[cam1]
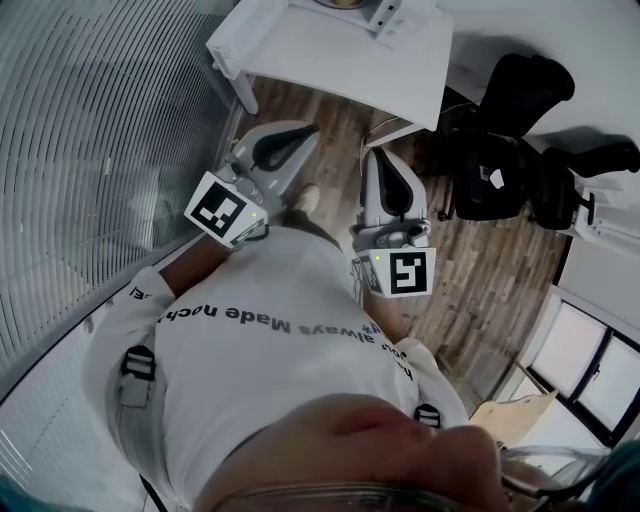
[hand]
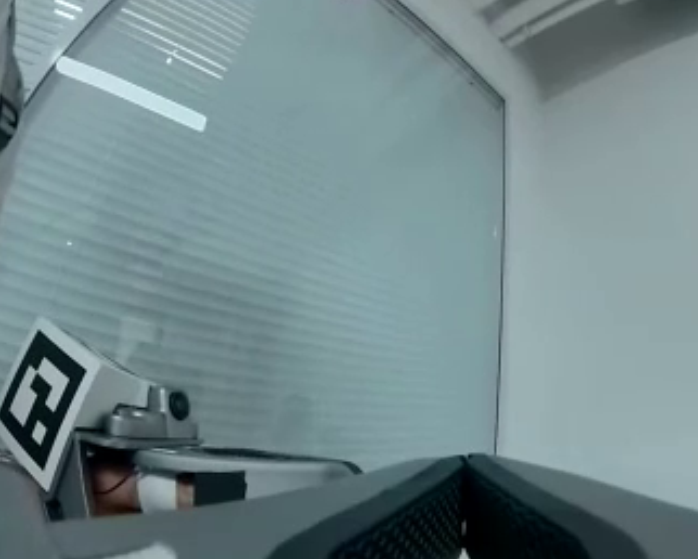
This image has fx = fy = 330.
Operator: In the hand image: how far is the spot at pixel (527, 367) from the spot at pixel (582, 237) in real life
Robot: 516 mm
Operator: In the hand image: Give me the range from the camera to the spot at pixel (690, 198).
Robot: 614 mm
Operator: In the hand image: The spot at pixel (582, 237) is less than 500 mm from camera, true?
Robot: no
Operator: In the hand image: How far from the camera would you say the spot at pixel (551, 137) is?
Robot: 1146 mm
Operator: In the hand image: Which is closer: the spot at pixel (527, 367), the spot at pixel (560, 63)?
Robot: the spot at pixel (527, 367)
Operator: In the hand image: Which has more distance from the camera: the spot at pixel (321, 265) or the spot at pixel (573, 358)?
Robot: the spot at pixel (573, 358)
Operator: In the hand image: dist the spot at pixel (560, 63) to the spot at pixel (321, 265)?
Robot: 1541 mm
